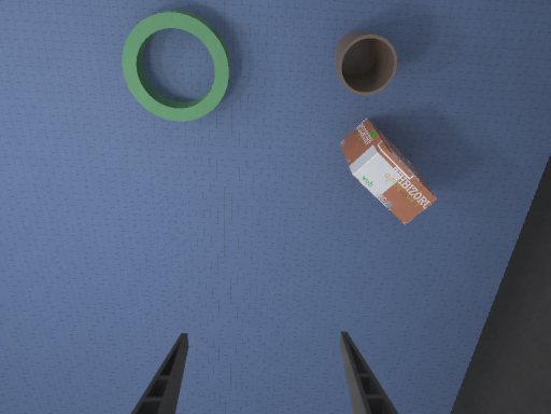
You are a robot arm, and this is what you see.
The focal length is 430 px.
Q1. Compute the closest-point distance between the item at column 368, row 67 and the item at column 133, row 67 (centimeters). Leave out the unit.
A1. 10.3

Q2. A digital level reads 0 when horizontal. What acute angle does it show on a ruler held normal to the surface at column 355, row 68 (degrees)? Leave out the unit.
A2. 89

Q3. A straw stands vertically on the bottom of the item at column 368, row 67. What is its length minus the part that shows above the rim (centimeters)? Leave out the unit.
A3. 5.5

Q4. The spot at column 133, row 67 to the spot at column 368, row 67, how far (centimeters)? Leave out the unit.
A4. 23.2

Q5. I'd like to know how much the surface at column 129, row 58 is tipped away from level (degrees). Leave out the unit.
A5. 0

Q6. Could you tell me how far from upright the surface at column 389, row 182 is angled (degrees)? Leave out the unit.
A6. 90

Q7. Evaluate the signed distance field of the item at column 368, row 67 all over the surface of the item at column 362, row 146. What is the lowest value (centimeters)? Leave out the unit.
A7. 4.3

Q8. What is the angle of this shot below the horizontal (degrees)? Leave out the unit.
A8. 61

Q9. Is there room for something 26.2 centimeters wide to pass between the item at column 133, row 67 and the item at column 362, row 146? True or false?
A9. False.

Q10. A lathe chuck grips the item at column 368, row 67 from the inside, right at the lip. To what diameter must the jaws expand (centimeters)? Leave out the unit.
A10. 4.6

